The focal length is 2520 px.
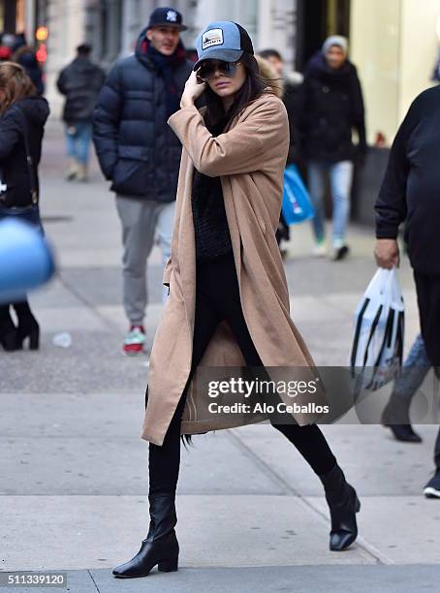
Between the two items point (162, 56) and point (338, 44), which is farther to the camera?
point (338, 44)

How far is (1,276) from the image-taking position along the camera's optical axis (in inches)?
182

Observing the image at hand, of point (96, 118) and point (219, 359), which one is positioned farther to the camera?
point (96, 118)

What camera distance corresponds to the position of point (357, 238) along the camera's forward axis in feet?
80.5

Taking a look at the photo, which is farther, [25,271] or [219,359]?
[219,359]

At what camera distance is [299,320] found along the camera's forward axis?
17018mm

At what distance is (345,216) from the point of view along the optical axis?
72.0ft

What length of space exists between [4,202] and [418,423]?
3.11 meters

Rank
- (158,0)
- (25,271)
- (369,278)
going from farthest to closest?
(158,0) → (369,278) → (25,271)

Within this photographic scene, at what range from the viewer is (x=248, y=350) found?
8.62 metres

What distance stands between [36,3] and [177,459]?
2231 inches

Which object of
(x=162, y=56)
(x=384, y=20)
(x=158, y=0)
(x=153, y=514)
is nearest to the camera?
(x=153, y=514)

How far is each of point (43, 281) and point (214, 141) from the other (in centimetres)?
372

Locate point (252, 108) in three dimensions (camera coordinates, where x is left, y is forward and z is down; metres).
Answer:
(-0.11, 8.49, -0.64)

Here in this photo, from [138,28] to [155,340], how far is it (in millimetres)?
43055

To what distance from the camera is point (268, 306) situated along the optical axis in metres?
8.52

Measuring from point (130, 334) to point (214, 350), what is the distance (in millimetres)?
6268

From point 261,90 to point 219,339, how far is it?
87 cm

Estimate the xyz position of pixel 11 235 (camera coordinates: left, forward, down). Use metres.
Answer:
(0.38, 4.58, -0.11)

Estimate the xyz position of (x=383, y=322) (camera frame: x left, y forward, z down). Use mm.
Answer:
(-710, 10952, 112)

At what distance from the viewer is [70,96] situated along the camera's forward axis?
35.0 metres

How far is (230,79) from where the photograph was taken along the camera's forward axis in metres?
8.43

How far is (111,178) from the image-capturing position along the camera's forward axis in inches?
564
